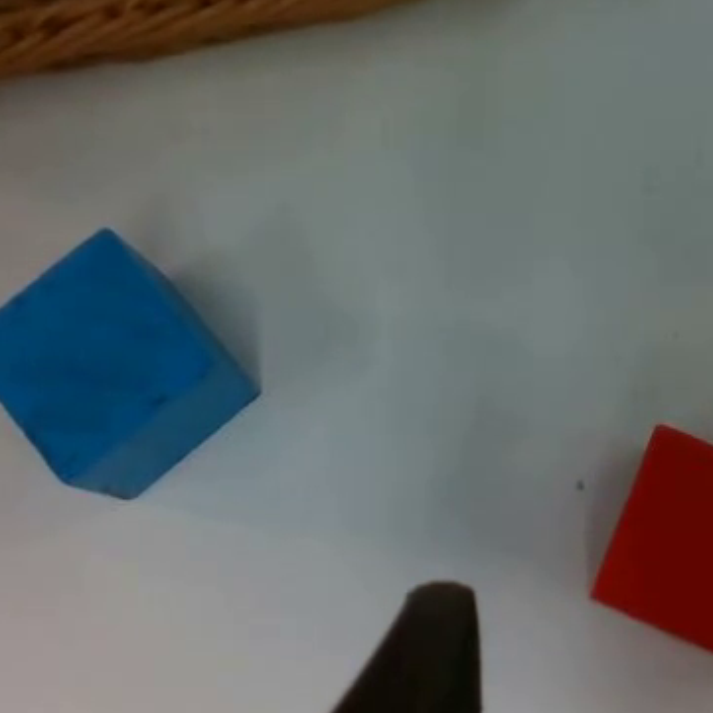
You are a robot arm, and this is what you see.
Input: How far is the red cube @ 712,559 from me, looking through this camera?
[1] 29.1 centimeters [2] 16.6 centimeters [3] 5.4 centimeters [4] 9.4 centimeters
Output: [1] 29.1 centimeters
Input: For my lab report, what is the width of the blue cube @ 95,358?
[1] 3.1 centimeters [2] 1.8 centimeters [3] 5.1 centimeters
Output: [3] 5.1 centimeters
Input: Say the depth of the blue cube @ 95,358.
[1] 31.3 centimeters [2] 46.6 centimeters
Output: [1] 31.3 centimeters
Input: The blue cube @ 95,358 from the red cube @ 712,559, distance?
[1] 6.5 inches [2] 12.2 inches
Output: [1] 6.5 inches
